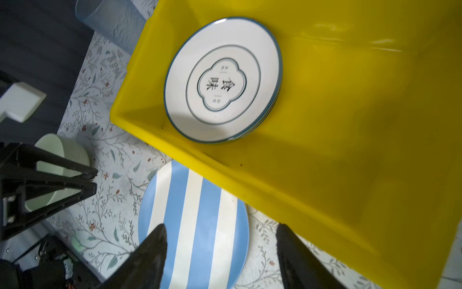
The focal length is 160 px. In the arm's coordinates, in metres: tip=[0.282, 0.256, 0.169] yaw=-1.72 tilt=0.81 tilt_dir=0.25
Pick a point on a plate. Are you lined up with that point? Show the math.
Plate: at (202, 215)
Going straight down, the gripper lands at: (261, 205)
Offset right in the image ~ -0.091 m
Offset up in the image ~ -0.015 m
Image right, in the arm's axes = (cos(yaw), sin(yaw)) = (cos(-1.72), sin(-1.72)) = (-0.149, -0.989)
Image up, in the arm's axes = (-sin(yaw), cos(yaw)) = (0.989, -0.149)
Move = offset right * image right + offset up * image up = -0.091 * (-0.149, -0.989) + (-0.015) * (0.989, -0.149) = (-0.001, 0.092) m
Target = tip + move = (0.282, 0.256) + (-0.001, 0.092) = (0.281, 0.348) m
Length of the move = sqrt((-0.001)**2 + 0.092**2) = 0.092 m
Lined up (within 0.02 m)? 0.092 >= 0.02, so no
